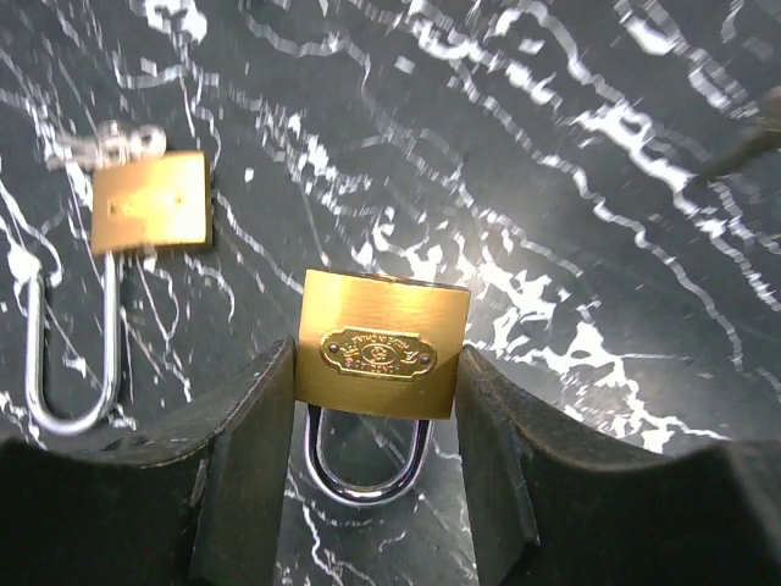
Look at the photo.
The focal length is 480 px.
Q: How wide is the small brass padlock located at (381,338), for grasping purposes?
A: 4.5 cm
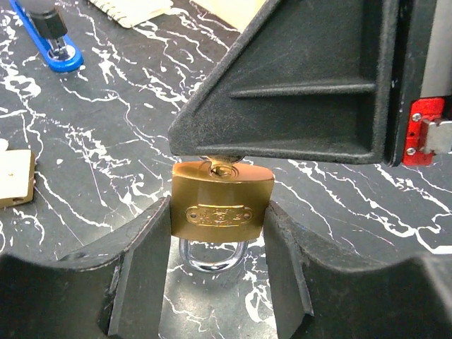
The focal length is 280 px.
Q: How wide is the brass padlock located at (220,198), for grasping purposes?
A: 4.7 cm
